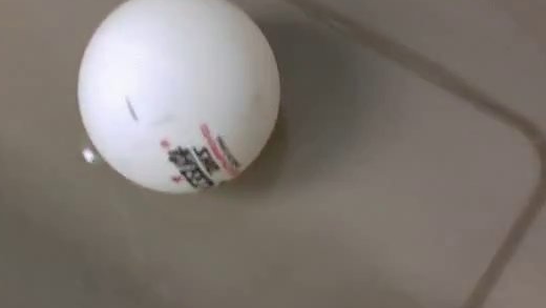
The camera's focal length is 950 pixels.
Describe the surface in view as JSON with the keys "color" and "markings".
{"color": "grey-brown", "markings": "darker lines"}

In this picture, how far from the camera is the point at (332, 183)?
201mm.

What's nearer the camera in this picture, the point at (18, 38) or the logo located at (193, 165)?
The logo located at (193, 165).

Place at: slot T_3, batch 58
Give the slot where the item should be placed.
The item should be placed in slot T_3.

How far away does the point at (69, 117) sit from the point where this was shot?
207mm.

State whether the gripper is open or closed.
No gripper can be seen in the photo, so I can't tell whether it is open or closed.

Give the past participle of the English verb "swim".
The past participle of "swim" is "swum".

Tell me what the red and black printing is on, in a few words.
On the white ball

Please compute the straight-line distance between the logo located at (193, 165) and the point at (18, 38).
58mm.

